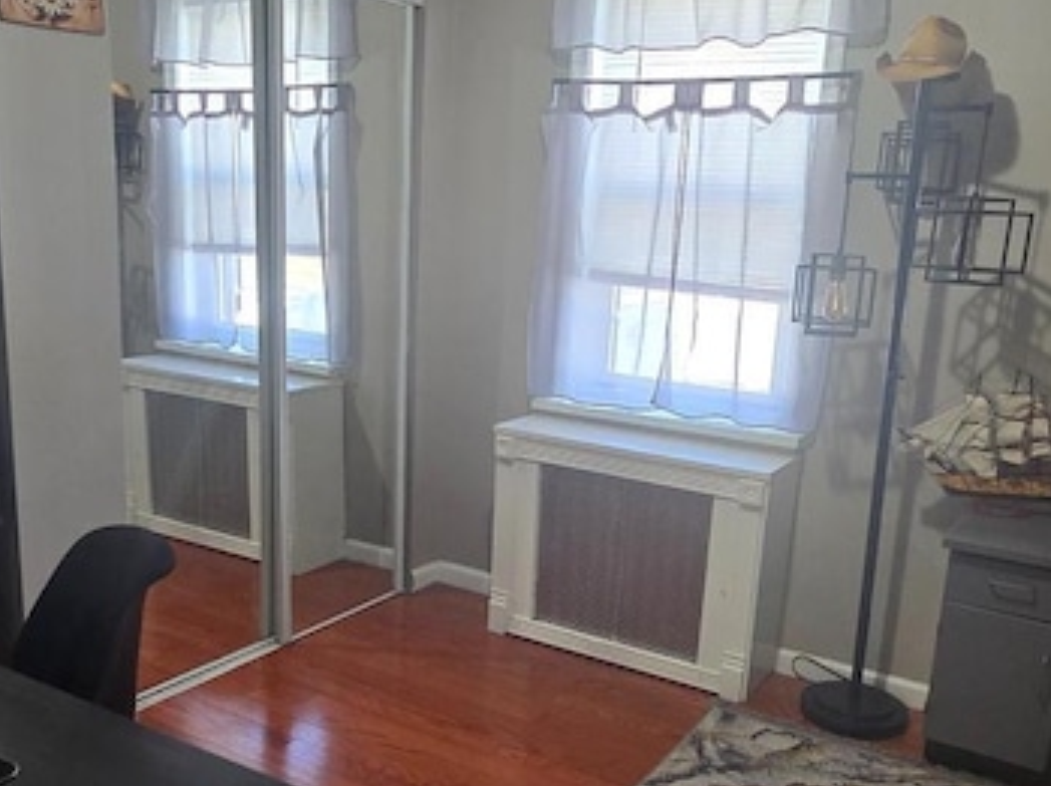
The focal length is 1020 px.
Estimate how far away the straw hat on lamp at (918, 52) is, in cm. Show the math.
Edge pixels: (894, 87), (958, 23)
Physical size ≈ 22.7 cm
Apparent size = √((958 - 894)² + (87 - 23)²) = 91 px
Distance = focal length · physical size / apparent size = 1020 · 22.7 / 91 = 254.4 cm
